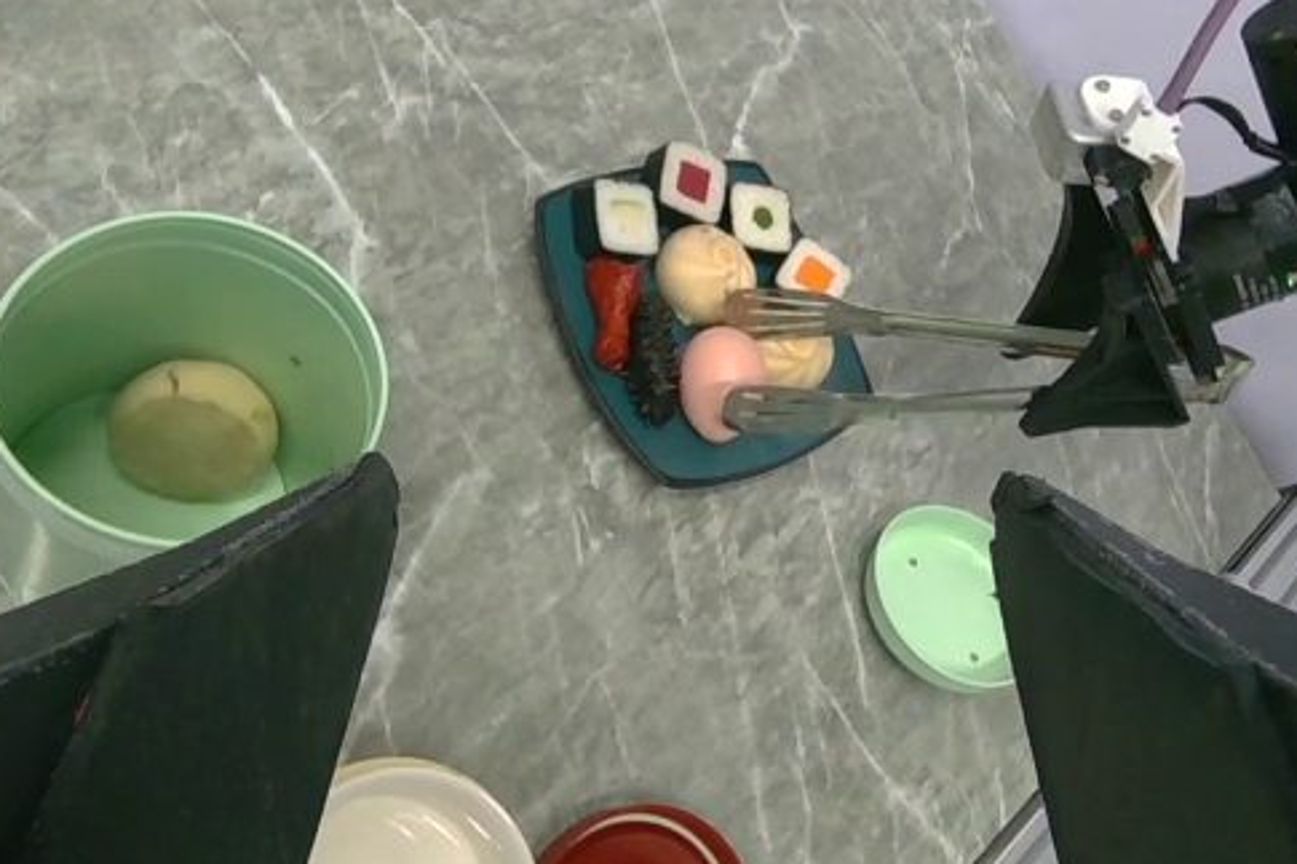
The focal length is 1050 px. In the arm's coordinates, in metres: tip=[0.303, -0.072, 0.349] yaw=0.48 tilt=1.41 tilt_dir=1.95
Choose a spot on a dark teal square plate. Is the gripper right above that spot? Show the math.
Dark teal square plate: at (672, 453)
Going straight down, the gripper lands at: (267, 764)
Offset right in the image ≈ 0.161 m
Offset up in the image ≈ 0.163 m
Image right, in the arm's axes = (cos(yaw), sin(yaw)) = (cos(0.48), sin(0.48)) = (0.887, 0.462)
Image up, in the arm's axes = (-sin(yaw), cos(yaw)) = (-0.462, 0.887)
Move = offset right × image right + offset up × image up = 0.161 × (0.887, 0.462) + 0.163 × (-0.462, 0.887) = (0.068, 0.219) m
Goal = tip + move = (0.303, -0.072) + (0.068, 0.219) = (0.371, 0.147) m
Length of the move = √(0.068² + 0.219²) = 0.229 m
Lined up (within 0.02 m)? 0.229 ≥ 0.02, so no
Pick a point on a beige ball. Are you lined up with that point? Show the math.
Beige ball: at (191, 429)
Going straight down, the gripper lands at: (267, 764)
Offset right in the image ≈ -0.060 m
Offset up in the image ≈ 0.104 m
Image right, in the arm's axes = (cos(yaw), sin(yaw)) = (cos(0.48), sin(0.48)) = (0.887, 0.462)
Image up, in the arm's axes = (-sin(yaw), cos(yaw)) = (-0.462, 0.887)
Move = offset right × image right + offset up × image up = -0.060 × (0.887, 0.462) + 0.104 × (-0.462, 0.887) = (-0.101, 0.065) m
Goal = tip + move = (0.303, -0.072) + (-0.101, 0.065) = (0.202, -0.007) m
Length of the move = √((-0.101)² + 0.065²) = 0.120 m
Lined up (within 0.02 m)? 0.120 ≥ 0.02, so no
